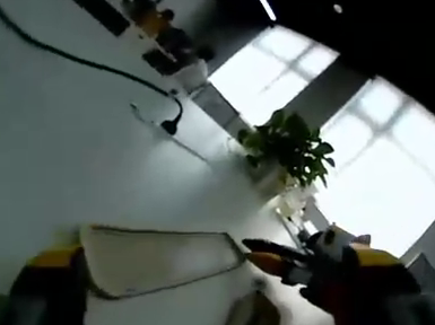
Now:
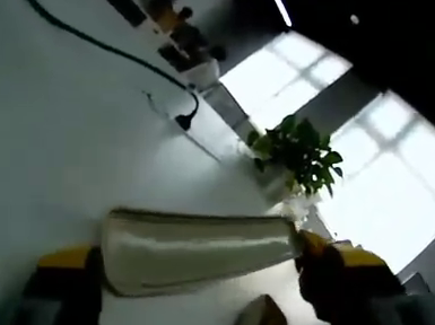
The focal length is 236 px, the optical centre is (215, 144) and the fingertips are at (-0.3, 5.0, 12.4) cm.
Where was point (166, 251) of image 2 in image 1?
[154, 254]
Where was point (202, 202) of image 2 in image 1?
[192, 205]
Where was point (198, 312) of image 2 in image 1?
[186, 308]
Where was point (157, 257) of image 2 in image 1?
[145, 261]
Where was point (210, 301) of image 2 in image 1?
[200, 297]
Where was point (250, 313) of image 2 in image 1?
[240, 308]
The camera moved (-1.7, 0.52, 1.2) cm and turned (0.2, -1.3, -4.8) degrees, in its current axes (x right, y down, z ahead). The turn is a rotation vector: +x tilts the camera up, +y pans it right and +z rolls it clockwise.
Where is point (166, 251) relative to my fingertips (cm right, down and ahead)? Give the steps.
Same point in image 1: (154, 254)
Lens distortion: too large to triangulate
Estimated depth ~ 14.9 cm
Right of the camera ~ -3.4 cm
Down from the camera ~ 7.3 cm
Offset = (right, down, depth) - fingertips = (-3.4, 7.3, 14.9) - (-0.3, 5.0, 12.4) = (-3.1, 2.3, 2.5) cm
Between the fingers? no
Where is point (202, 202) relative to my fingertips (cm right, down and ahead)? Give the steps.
Same point in image 1: (192, 205)
Lens distortion: too large to triangulate
Estimated depth ~ 31.2 cm
Right of the camera ~ -1.8 cm
Down from the camera ~ 7.8 cm
Offset = (right, down, depth) - fingertips = (-1.8, 7.8, 31.2) - (-0.3, 5.0, 12.4) = (-1.5, 2.8, 18.8) cm
Between the fingers? no
